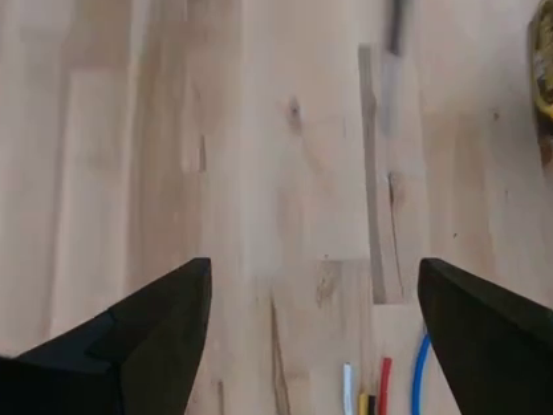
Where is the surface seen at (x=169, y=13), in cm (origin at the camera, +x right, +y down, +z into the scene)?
(-8.5, -15.3, 33.4)

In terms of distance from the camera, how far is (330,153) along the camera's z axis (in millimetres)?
315

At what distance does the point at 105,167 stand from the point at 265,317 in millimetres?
158

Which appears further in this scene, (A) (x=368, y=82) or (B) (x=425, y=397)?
(A) (x=368, y=82)

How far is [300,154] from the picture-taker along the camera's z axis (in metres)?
0.314

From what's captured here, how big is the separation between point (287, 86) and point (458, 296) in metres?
0.263

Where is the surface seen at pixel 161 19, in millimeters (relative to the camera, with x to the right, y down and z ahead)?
(-91, -148, 333)

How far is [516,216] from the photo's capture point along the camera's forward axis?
1.007 feet

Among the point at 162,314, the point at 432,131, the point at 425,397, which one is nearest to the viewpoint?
the point at 162,314

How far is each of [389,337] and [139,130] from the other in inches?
9.09

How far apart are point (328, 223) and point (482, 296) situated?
0.224 metres

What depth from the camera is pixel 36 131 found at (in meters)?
0.316

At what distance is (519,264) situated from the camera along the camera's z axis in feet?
0.988

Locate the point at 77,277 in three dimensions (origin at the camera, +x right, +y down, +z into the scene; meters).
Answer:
(-0.138, 0.049, 0.297)

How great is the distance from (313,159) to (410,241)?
0.090m

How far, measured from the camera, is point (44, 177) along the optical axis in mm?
310

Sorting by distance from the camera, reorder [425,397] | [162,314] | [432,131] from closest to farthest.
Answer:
1. [162,314]
2. [425,397]
3. [432,131]

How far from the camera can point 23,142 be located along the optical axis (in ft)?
1.032

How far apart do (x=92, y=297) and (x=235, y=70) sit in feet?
0.637

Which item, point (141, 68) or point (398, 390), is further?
point (141, 68)

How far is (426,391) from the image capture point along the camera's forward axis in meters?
0.286

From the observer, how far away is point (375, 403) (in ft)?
0.933
